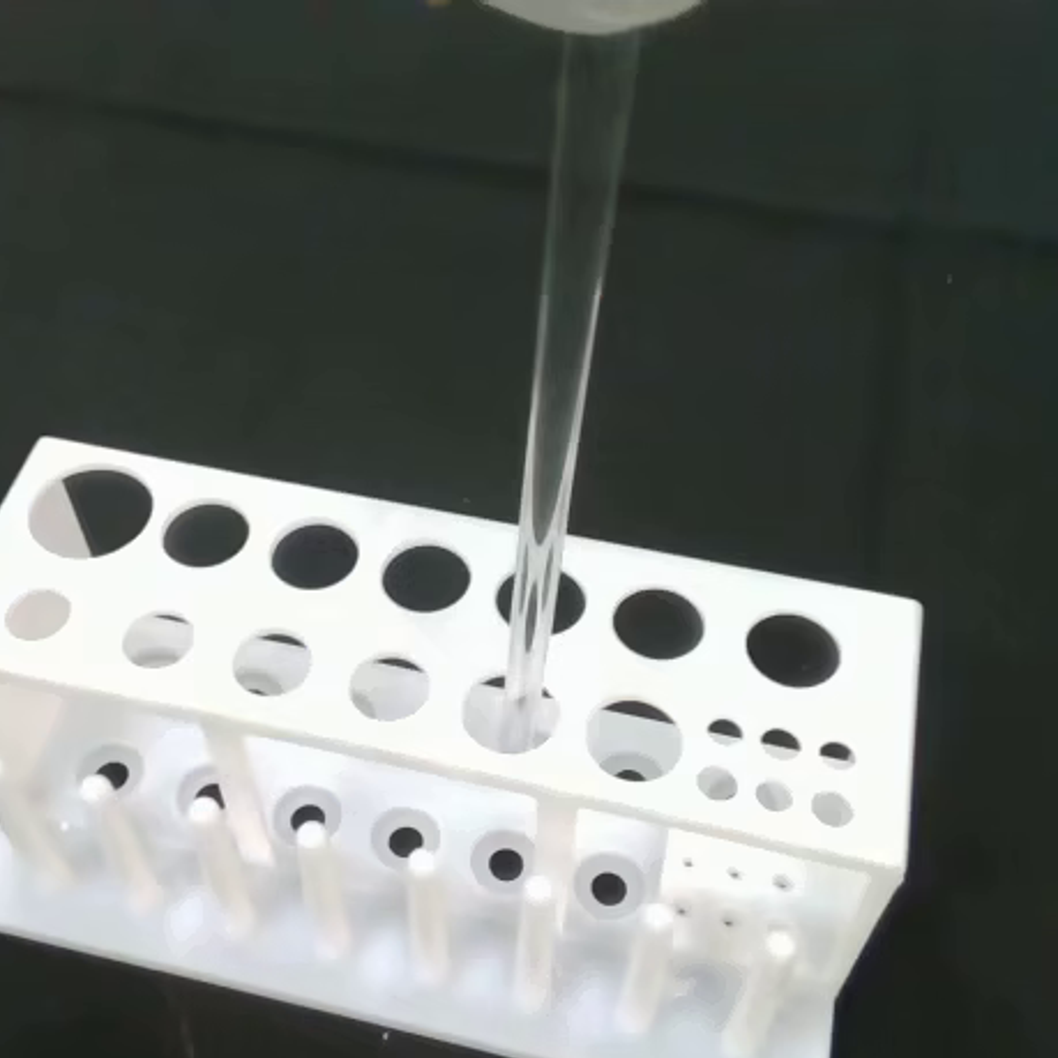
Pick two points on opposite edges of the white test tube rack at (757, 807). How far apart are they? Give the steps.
Real span ≈ 13.5 cm
Opposite edges: (364, 1019), (459, 516)
Apparent span = √((459 - 364)² + (1019 - 516)²) = 512 px
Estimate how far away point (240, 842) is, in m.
0.38
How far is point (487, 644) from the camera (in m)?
0.33
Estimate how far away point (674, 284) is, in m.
0.54
